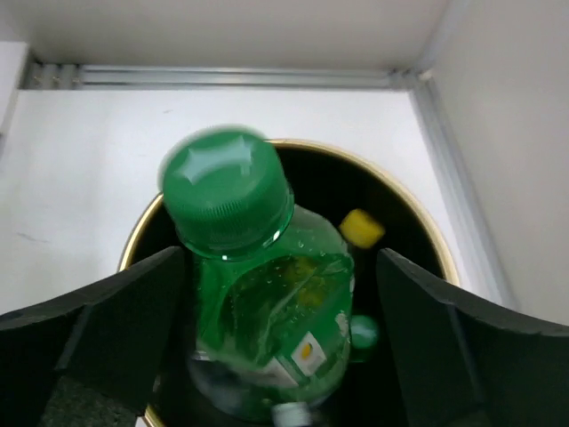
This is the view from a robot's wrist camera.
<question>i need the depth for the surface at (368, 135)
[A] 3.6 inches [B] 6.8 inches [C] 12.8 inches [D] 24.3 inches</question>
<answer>D</answer>
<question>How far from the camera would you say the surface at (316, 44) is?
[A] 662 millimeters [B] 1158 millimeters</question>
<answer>A</answer>
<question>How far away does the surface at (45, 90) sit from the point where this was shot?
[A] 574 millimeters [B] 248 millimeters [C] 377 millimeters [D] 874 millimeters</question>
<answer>A</answer>
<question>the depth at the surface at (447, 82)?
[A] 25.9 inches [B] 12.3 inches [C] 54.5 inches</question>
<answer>A</answer>
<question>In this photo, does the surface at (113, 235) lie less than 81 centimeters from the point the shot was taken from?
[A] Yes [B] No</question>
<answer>A</answer>
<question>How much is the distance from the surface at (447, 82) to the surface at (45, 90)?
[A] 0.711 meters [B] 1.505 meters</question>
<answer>A</answer>
